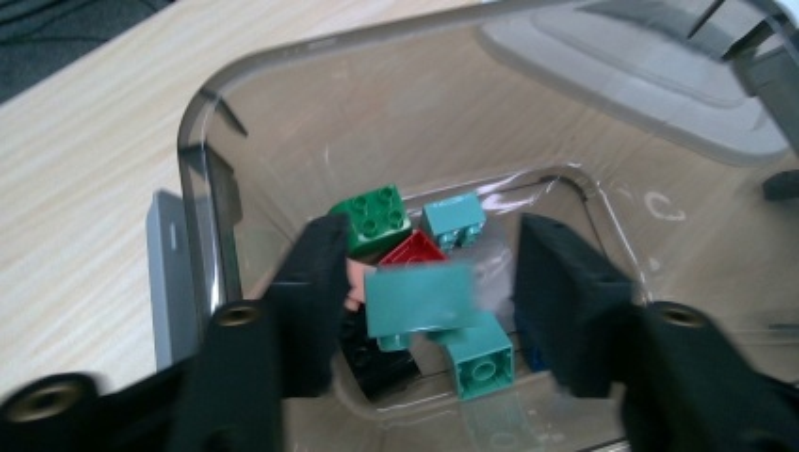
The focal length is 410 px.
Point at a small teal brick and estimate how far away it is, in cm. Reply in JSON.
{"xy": [453, 221], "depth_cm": 23.3}
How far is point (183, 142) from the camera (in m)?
0.14
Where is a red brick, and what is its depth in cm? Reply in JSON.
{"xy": [411, 251], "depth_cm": 23.5}
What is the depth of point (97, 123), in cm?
29.3
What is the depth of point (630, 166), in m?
0.28
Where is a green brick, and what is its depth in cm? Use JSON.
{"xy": [374, 215], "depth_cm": 24.3}
